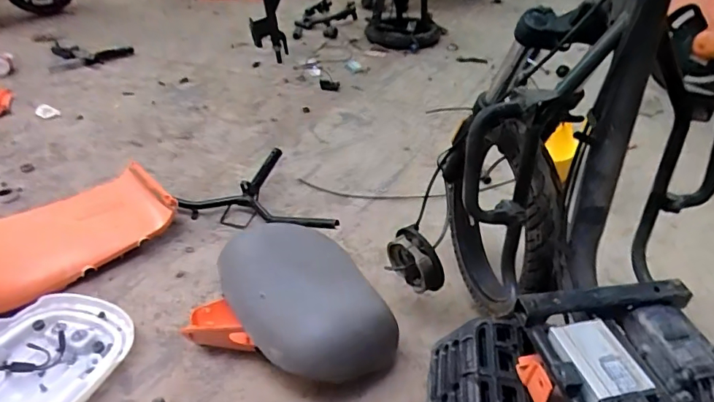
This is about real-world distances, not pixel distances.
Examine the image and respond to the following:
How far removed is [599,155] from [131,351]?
815 millimetres

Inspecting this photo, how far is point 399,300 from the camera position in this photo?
1.007 meters

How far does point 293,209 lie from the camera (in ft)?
3.953

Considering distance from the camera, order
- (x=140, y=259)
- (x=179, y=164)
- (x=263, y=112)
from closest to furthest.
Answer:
1. (x=140, y=259)
2. (x=179, y=164)
3. (x=263, y=112)

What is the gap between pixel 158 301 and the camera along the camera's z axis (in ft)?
3.191

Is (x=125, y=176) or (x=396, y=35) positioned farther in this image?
(x=396, y=35)

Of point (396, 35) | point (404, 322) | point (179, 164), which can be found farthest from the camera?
point (396, 35)

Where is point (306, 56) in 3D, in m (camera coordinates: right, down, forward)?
(-0.189, -0.536, 1.824)

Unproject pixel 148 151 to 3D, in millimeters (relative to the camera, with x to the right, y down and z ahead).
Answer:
(-587, -139, 1380)

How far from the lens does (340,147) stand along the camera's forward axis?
4.817ft

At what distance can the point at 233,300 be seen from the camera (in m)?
0.811

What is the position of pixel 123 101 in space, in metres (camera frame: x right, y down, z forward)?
(-0.714, -0.303, 1.501)

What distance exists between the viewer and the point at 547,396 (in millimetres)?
560

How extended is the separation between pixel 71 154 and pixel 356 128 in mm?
813

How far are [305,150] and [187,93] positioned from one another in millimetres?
434

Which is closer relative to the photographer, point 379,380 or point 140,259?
point 379,380

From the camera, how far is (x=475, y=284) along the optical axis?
96.9 cm

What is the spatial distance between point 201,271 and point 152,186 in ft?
0.789

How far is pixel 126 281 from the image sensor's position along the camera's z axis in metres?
0.999

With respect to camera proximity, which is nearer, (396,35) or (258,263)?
(258,263)

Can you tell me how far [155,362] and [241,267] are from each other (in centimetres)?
22.9

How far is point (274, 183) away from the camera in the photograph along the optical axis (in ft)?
4.197

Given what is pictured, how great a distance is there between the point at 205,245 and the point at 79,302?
27.0 cm
